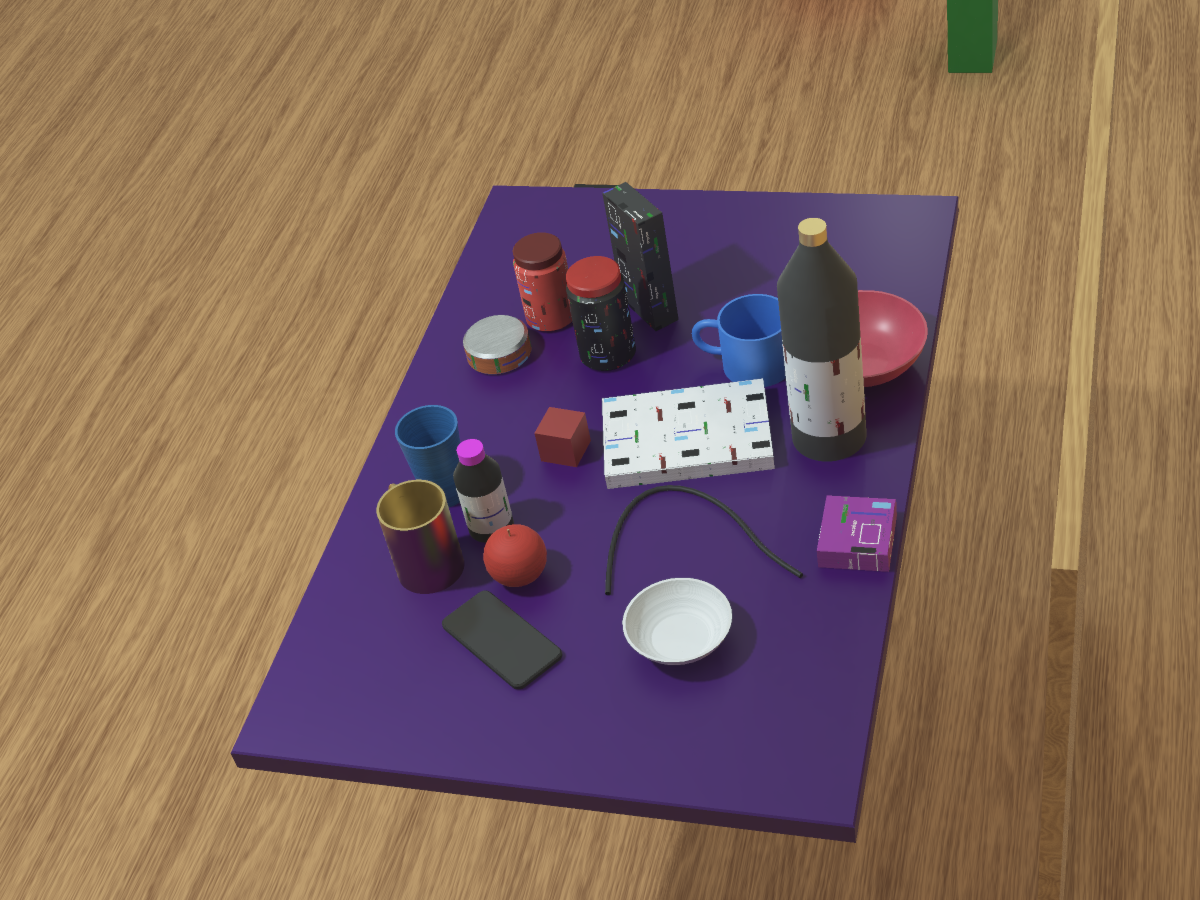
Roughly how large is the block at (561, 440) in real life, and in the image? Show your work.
Physical size ≈ 6.4 cm
Endpoints: (558, 463), (566, 410)
Size in pixels = sqrt((566 - 558)^2 + (463 - 410)^2) = 54 px
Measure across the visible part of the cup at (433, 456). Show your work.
Physical size ≈ 6.0 cm
Endpoints: (405, 456), (457, 456)
Size in pixels = 457 - 405 = 52 px
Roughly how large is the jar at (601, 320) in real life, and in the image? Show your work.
Physical size ≈ 14.7 cm
Endpoints: (589, 257), (611, 369)
Size in pixels = sqrt((611 - 589)^2 + (369 - 257)^2) = 114 px
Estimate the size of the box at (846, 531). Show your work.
Physical size ≈ 8.0 cm
Endpoints: (820, 530), (893, 535)
Size in pixels = sqrt((893 - 820)^2 + (535 - 530)^2) = 73 px
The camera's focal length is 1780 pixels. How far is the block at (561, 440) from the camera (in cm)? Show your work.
Distance from the camera = focal length * physical size / size in pixels = 1780 * 6.4 / 54 = 211.0 cm
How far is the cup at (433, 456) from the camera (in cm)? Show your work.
Distance from the camera = focal length * physical size / size in pixels = 1780 * 6.0 / 52 = 205.4 cm
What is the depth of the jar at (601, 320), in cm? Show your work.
Distance from the camera = focal length * physical size / size in pixels = 1780 * 14.7 / 114 = 229.5 cm
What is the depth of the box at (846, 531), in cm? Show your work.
Distance from the camera = focal length * physical size / size in pixels = 1780 * 8.0 / 73 = 195.1 cm
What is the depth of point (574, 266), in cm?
219.8
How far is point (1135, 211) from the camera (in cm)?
370.1
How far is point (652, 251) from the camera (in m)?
2.21
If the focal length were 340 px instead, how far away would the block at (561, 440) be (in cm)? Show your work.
Distance from the camera = focal length * physical size / size in pixels = 340 * 6.4 / 54 = 40.3 cm
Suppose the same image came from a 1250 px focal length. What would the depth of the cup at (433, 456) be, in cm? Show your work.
Distance from the camera = focal length * physical size / size in pixels = 1250 * 6.0 / 52 = 144.2 cm
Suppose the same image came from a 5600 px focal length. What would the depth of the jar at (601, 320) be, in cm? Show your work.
Distance from the camera = focal length * physical size / size in pixels = 5600 * 14.7 / 114 = 722.1 cm
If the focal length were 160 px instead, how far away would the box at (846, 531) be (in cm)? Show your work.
Distance from the camera = focal length * physical size / size in pixels = 160 * 8.0 / 73 = 17.5 cm
